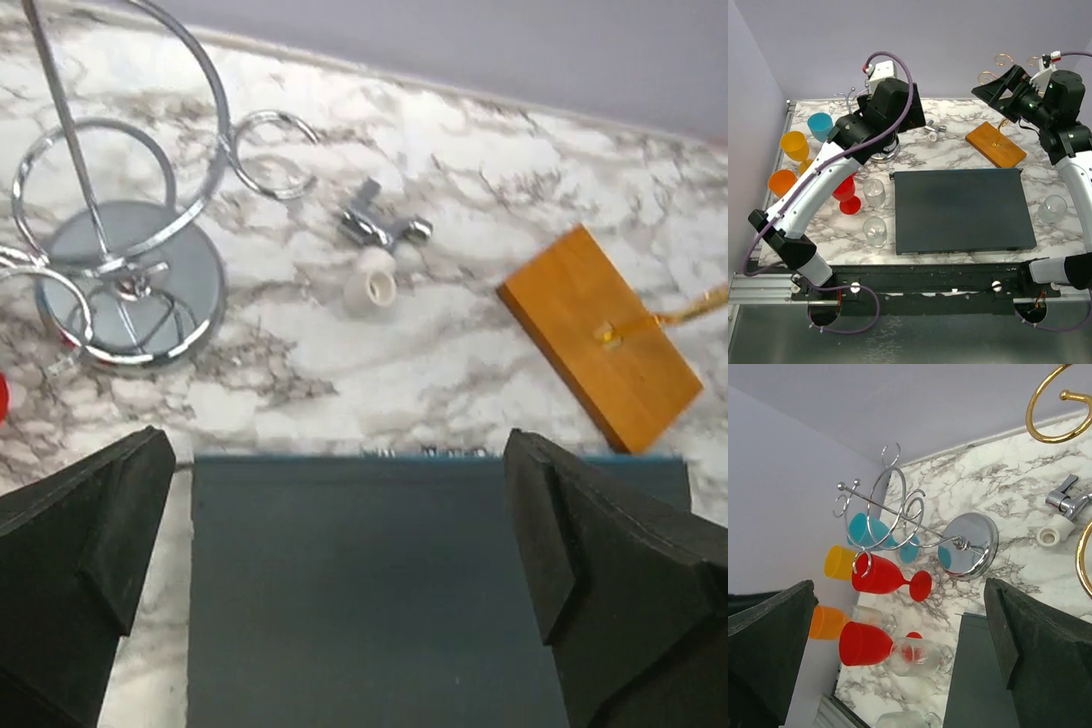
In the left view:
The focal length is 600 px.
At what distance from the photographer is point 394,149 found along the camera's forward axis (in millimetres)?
594

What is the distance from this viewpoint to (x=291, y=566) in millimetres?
436

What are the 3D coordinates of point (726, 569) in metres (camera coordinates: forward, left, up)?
(0.064, -0.039, -0.022)

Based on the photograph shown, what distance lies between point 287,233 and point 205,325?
0.119 metres

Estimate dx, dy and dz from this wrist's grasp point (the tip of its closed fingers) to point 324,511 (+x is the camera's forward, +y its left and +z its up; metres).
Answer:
(0.302, 0.024, -0.092)

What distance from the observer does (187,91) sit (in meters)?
0.546

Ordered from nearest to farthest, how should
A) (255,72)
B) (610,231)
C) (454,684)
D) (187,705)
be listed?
1. (187,705)
2. (454,684)
3. (255,72)
4. (610,231)

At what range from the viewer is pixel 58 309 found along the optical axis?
455 millimetres

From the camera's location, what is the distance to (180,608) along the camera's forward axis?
1.470ft

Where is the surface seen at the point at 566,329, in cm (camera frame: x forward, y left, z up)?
(57.8, -19.7, 3.3)

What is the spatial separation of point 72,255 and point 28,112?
14.5 centimetres

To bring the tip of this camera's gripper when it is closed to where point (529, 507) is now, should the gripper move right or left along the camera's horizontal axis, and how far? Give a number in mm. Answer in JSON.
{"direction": "right", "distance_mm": 45}

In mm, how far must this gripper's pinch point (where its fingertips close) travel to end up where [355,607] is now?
335

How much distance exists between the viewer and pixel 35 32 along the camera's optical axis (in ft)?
0.747

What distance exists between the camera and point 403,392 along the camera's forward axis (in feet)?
1.766

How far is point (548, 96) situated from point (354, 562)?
0.532 metres

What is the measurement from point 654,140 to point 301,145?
0.426 metres

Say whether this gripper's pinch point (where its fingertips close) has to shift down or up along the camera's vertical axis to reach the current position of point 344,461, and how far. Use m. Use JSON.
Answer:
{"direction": "down", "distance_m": 0.056}

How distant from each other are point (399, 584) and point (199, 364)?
23.9 centimetres

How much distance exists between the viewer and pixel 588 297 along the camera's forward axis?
594 mm

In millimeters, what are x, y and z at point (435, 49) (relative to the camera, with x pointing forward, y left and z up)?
(597, -71, 316)

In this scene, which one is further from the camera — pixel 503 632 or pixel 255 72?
pixel 255 72

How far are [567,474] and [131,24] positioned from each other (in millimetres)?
604

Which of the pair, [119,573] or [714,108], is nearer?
[119,573]

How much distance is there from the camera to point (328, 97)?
587mm

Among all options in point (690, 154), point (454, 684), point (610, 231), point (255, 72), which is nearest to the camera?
point (454, 684)
